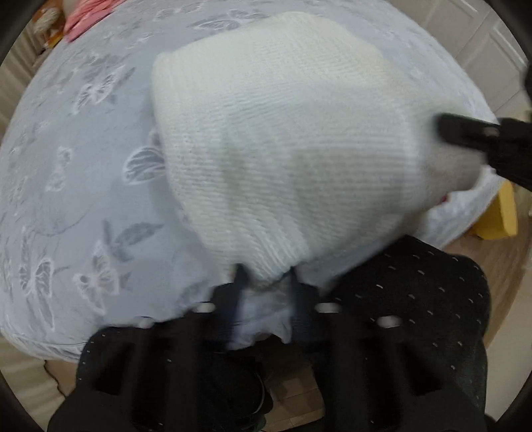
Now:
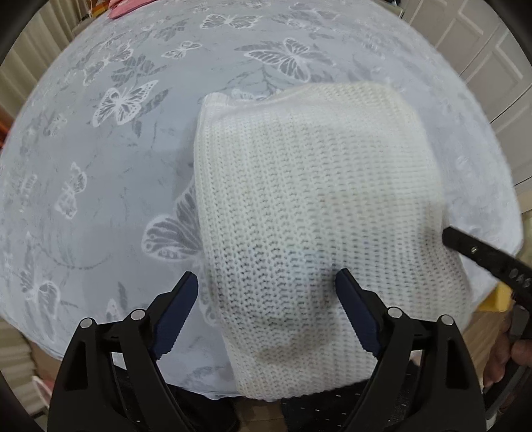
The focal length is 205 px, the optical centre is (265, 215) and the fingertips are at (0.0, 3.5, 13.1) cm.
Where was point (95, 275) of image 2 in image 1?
[82, 225]
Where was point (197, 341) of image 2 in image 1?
[177, 252]
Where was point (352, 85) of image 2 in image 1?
[280, 19]
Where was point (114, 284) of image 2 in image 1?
[99, 224]
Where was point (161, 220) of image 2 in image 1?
[137, 152]
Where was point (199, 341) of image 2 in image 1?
[181, 252]
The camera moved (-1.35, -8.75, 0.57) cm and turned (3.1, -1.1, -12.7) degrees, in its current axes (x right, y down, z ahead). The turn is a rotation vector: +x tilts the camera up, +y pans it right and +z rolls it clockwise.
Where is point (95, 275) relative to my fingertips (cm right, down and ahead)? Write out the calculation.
In image 1: (82, 225)
Lens distortion: too large to triangulate
Estimated depth: about 15.4 cm
Right of the camera: about -18.0 cm
Down from the camera: about 6.3 cm
Offset = (right, down, depth) - fingertips = (-18.0, 6.3, 15.4) - (0.0, 3.5, 13.1) = (-18.0, 2.8, 2.3) cm
Between the fingers? no
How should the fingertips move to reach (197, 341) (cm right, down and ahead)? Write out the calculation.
In image 1: (177, 252)
Lens distortion: too large to triangulate
Estimated depth: about 14.9 cm
Right of the camera: about -6.0 cm
Down from the camera: about 11.1 cm
Offset = (right, down, depth) - fingertips = (-6.0, 11.1, 14.9) - (0.0, 3.5, 13.1) = (-6.0, 7.6, 1.8) cm
Between the fingers? no
